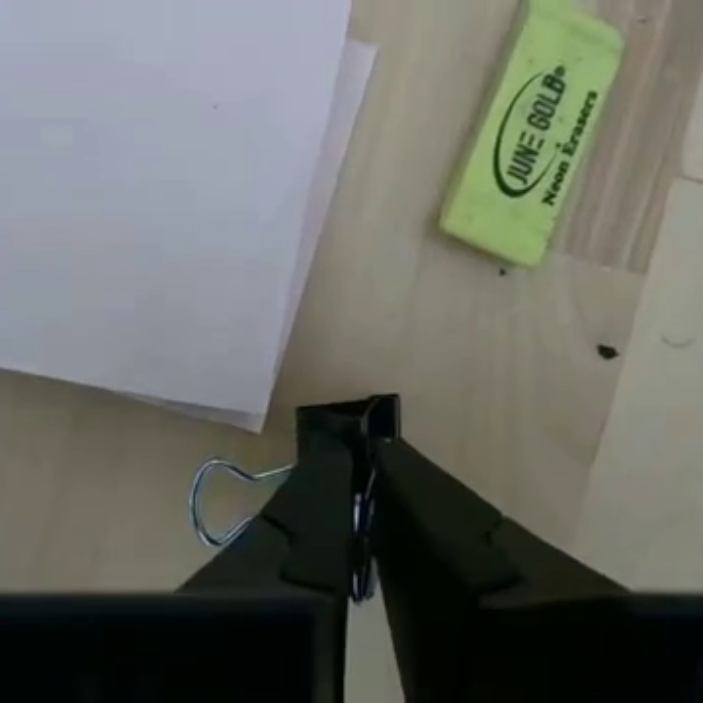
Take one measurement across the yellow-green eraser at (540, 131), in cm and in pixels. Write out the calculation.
Physical size ≈ 2.1 cm
Endpoints: (483, 109), (586, 150)
Size in the image = sqrt((586 - 483)^2 + (150 - 109)^2) = 111 px
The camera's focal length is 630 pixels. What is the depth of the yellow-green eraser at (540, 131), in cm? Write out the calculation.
Distance from the camera = focal length * physical size / size in the image = 630 * 2.1 / 111 = 11.9 cm
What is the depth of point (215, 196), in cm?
10.7
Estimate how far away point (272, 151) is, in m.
0.108
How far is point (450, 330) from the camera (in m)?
0.121
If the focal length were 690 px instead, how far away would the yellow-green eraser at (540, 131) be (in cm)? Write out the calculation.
Distance from the camera = focal length * physical size / size in the image = 690 * 2.1 / 111 = 13.1 cm
